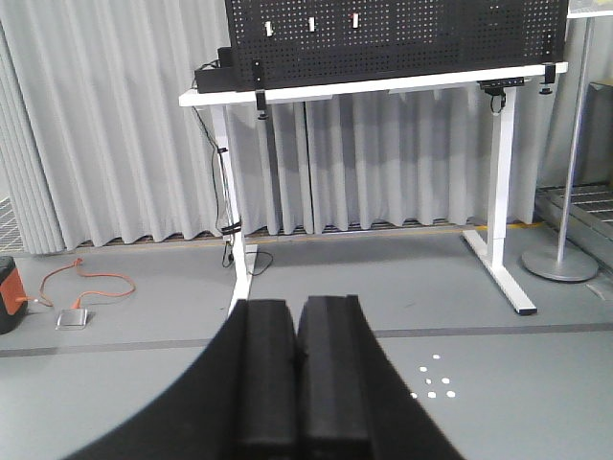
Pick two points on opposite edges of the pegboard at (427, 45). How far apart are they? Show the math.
True span ~ 97.2 cm
Edges: (232, 45), (563, 45)
Span in pixels = 563 - 232 = 331 px
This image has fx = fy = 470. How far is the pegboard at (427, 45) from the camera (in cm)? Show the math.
Depth = focal length * true span / span in pixels = 470 * 97.2 / 331 = 138.0 cm
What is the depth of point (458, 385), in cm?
136.2
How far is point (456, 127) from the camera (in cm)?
216.9
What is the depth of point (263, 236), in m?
2.369
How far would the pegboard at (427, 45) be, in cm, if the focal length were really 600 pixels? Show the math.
Depth = focal length * true span / span in pixels = 600 * 97.2 / 331 = 176.2 cm
